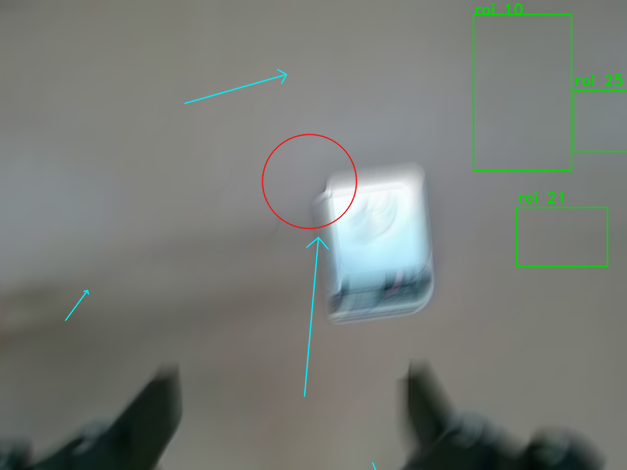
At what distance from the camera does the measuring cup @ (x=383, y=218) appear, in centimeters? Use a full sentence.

The estimated depth of the measuring cup @ (x=383, y=218) from the camera is 56.0 centimetres.

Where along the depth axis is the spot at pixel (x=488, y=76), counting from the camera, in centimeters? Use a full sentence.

From the lens, the spot at pixel (x=488, y=76) is about 57.4 centimetres away.

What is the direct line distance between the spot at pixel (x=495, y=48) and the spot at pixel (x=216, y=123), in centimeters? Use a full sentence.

The spot at pixel (x=216, y=123) lies at a distance from the spot at pixel (x=495, y=48) of about 42.8 centimetres.

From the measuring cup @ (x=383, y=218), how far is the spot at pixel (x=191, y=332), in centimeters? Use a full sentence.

The straight-line distance between the measuring cup @ (x=383, y=218) and the spot at pixel (x=191, y=332) is 34.8 centimetres.

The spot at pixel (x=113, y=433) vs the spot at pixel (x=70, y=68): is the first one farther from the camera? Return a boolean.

false

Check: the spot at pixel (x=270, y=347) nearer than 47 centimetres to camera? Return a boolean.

false

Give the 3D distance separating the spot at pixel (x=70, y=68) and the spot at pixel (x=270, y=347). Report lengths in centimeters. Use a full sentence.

The distance separating the spot at pixel (x=70, y=68) and the spot at pixel (x=270, y=347) is roughly 50.9 centimetres.

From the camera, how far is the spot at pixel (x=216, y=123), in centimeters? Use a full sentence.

In this image, the depth of the spot at pixel (x=216, y=123) is roughly 57.1 centimetres.

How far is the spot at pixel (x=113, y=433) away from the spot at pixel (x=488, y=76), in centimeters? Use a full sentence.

The 3D distance between the spot at pixel (x=113, y=433) and the spot at pixel (x=488, y=76) comes to 63.6 centimetres.

